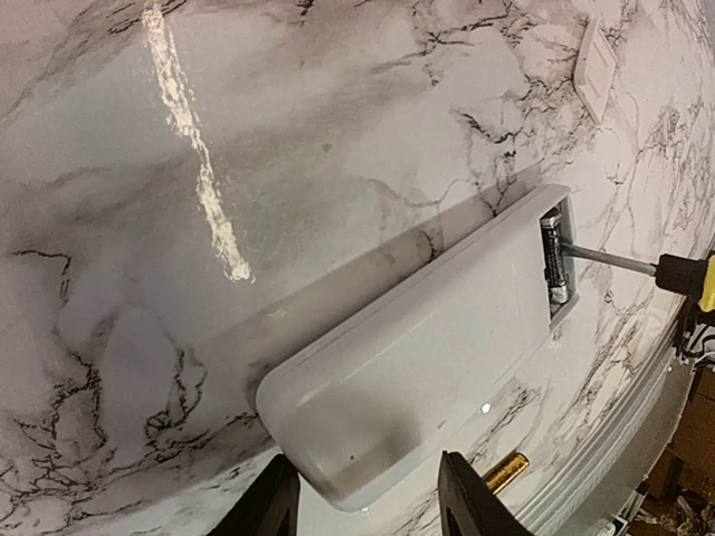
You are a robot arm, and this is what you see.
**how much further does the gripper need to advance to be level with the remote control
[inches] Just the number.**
0.5

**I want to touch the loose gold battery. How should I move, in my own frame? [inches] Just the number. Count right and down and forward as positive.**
2.9, 3.0, 2.0

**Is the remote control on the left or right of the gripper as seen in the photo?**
right

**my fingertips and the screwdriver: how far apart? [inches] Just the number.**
4.6

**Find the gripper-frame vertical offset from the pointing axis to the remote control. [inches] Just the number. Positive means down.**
-1.2

